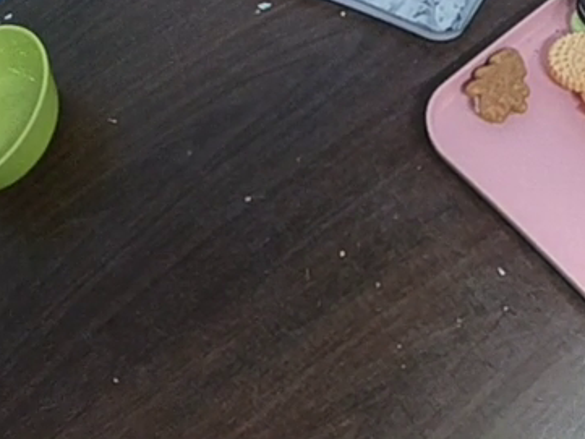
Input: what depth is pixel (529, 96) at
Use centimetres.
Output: around 31.9 centimetres
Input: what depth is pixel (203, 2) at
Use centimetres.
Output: around 37.0 centimetres
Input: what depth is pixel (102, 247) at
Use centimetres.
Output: around 32.1 centimetres
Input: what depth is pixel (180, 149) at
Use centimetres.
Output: around 33.5 centimetres
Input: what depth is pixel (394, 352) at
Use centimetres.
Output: around 28.6 centimetres
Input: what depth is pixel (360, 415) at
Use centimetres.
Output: around 27.7 centimetres
